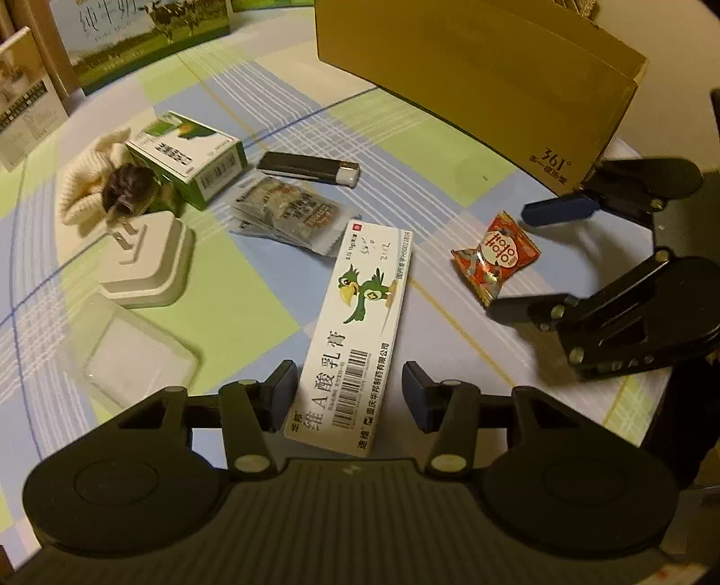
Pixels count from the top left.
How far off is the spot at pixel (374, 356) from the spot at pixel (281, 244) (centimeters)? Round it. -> 10 cm
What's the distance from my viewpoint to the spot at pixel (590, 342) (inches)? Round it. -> 5 in
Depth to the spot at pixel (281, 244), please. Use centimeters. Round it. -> 22 cm
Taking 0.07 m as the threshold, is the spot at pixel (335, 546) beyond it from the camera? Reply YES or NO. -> NO
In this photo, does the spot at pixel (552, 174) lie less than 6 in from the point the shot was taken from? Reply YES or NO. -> NO
